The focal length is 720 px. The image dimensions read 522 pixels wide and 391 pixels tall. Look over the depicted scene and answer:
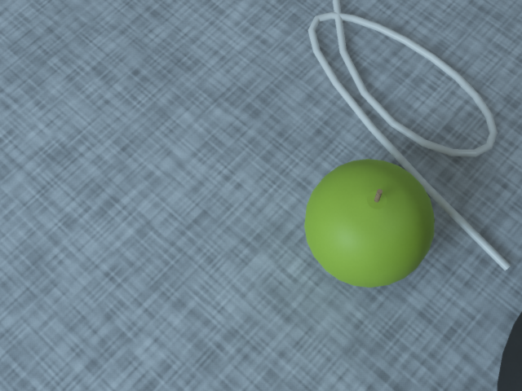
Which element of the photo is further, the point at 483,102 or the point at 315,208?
the point at 483,102

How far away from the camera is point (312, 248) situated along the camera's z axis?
1.181 ft

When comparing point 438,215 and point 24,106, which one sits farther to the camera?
point 24,106

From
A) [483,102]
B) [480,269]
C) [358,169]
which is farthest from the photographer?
[483,102]

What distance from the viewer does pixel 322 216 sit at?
1.140 ft

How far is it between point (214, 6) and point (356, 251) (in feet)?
0.672

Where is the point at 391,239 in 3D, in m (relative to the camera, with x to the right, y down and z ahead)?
(0.061, 0.021, 0.337)

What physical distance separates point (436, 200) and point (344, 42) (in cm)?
11.6

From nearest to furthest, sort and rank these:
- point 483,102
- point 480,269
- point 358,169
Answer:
point 358,169 < point 480,269 < point 483,102

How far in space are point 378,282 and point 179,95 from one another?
0.170m

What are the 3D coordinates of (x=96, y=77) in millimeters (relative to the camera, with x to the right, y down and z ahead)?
(-101, -72, 440)

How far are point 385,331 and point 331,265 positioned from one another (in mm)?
53

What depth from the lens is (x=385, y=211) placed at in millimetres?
338

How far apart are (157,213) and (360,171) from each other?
121 mm

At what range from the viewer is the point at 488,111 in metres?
0.422

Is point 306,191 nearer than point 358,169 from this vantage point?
No

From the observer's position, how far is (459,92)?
1.419 ft

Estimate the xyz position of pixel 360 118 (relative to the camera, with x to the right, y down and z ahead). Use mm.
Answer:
(59, -46, 424)

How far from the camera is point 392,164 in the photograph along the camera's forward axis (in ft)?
1.176

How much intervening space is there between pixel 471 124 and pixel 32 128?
10.26 inches

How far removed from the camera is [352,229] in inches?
13.31

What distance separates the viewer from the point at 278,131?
0.423m

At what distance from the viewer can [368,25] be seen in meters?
0.449
